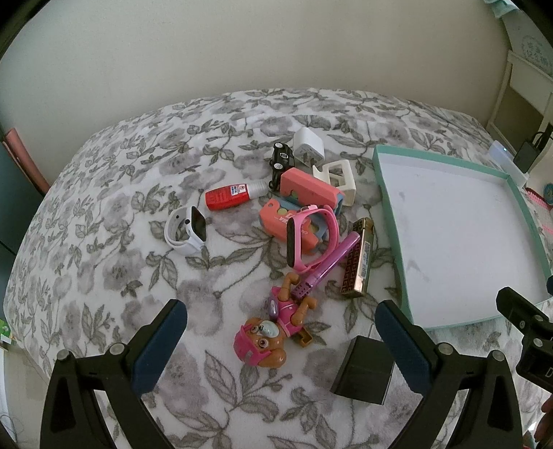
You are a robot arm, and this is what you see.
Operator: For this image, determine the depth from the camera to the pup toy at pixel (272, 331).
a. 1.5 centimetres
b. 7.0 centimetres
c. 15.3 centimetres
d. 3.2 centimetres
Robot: c. 15.3 centimetres
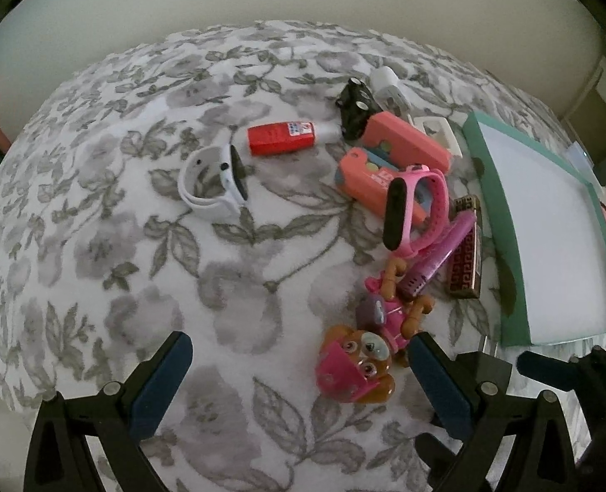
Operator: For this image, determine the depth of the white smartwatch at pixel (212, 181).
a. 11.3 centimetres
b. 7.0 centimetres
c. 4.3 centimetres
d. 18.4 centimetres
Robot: d. 18.4 centimetres
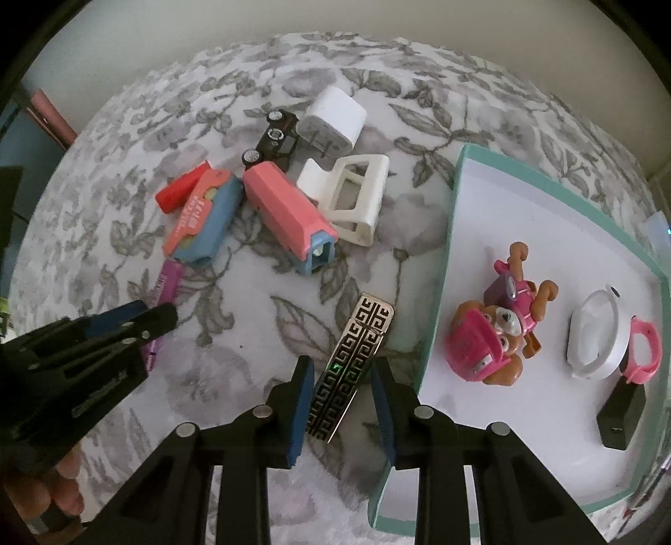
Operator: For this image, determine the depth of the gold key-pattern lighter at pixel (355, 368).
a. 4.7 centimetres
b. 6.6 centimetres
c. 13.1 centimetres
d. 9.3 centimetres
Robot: c. 13.1 centimetres
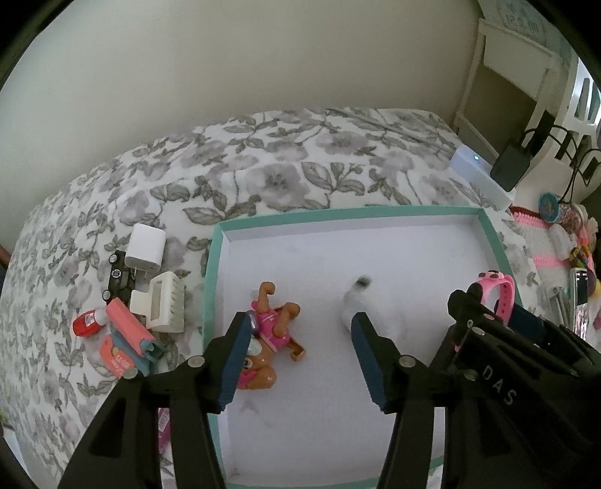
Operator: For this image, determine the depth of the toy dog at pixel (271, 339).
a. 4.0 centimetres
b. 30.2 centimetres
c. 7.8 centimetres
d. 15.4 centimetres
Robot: d. 15.4 centimetres
